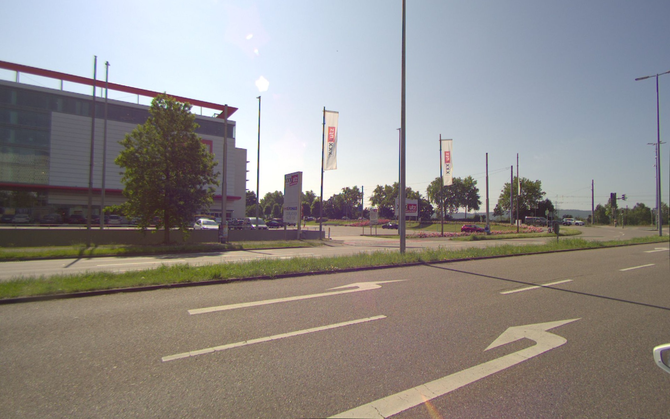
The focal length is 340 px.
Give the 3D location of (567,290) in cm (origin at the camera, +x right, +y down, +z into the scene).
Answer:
(463, 152, 693)

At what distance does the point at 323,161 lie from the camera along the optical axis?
30.3 metres

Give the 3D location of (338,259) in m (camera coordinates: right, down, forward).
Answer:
(0.03, 1.25, 9.47)

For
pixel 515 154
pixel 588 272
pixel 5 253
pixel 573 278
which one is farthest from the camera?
pixel 515 154

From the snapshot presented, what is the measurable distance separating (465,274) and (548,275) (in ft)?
7.12

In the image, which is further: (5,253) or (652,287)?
(5,253)

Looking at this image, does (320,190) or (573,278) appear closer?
(573,278)

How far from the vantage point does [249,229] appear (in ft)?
110

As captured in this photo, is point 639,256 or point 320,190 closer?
point 639,256

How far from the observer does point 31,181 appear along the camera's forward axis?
64285 mm

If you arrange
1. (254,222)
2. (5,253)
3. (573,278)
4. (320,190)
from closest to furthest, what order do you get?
(573,278) < (5,253) < (320,190) < (254,222)

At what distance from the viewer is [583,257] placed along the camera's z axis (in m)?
12.5

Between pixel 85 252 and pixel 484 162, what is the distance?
4102 cm

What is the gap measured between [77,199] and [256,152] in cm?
5514

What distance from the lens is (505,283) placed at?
7.54 m

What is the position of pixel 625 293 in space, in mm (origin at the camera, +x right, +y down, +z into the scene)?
(5636, 1525, 6718)

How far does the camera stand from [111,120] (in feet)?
234

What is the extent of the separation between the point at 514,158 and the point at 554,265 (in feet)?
141

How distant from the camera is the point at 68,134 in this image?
67411mm

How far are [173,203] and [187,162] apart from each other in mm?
2784

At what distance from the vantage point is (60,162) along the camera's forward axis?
66.7 meters

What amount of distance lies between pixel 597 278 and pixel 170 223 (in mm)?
24280

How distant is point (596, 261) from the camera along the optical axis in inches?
458
